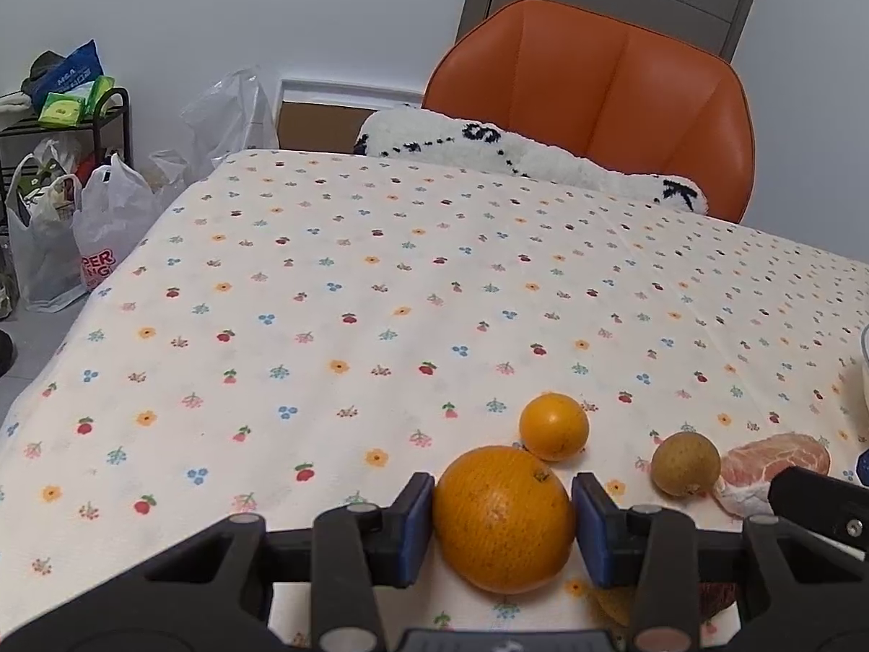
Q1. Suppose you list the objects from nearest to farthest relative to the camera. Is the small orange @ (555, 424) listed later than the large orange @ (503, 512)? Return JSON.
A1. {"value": "yes"}

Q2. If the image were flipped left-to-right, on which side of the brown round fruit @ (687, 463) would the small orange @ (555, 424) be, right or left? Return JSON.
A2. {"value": "right"}

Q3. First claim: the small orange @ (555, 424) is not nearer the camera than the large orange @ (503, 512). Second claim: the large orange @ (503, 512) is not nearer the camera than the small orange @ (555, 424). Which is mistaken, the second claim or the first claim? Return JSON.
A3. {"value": "the second claim"}

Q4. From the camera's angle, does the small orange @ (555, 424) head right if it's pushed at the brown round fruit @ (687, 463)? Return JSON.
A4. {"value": "yes"}

